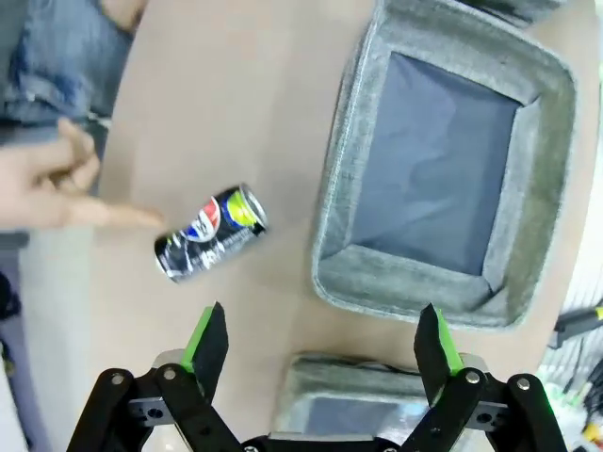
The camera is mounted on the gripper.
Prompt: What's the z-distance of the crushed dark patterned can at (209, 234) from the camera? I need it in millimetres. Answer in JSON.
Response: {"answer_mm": 305}

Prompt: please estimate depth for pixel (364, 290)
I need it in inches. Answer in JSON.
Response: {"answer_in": 13.1}

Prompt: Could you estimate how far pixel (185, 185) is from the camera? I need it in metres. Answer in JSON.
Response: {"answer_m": 0.342}

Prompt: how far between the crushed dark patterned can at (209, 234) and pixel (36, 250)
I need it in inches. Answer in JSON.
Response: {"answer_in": 56.7}

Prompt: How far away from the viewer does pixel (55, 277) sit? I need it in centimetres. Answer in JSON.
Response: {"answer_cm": 121.1}

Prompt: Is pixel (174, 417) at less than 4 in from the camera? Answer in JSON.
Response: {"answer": true}

